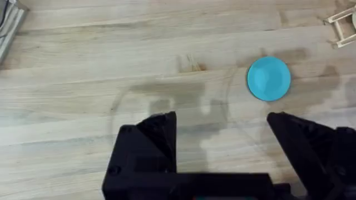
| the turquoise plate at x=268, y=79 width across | 12 centimetres |
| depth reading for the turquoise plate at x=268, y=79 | 53 centimetres |
